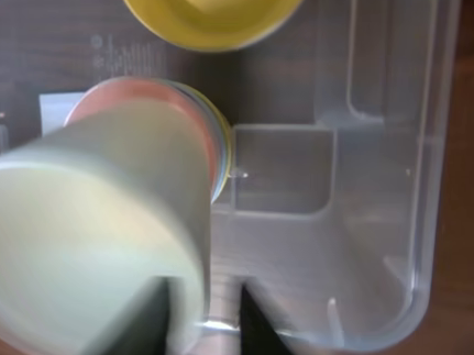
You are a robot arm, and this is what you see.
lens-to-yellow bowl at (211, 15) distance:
24 centimeters
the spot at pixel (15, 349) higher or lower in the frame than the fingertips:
lower
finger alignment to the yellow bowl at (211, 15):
right 1 centimeter and up 7 centimeters
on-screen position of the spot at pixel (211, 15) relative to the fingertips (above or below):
above
